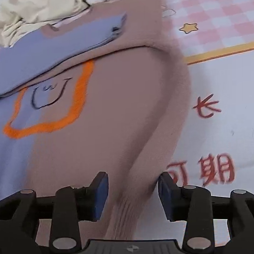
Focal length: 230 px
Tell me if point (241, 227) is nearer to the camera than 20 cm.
Yes
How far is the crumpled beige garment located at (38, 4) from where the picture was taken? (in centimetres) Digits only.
47.9
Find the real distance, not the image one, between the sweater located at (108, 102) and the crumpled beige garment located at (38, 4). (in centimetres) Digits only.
41.2
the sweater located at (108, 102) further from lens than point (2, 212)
Yes
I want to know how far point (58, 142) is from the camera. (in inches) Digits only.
9.6
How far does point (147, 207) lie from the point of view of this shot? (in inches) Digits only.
6.2
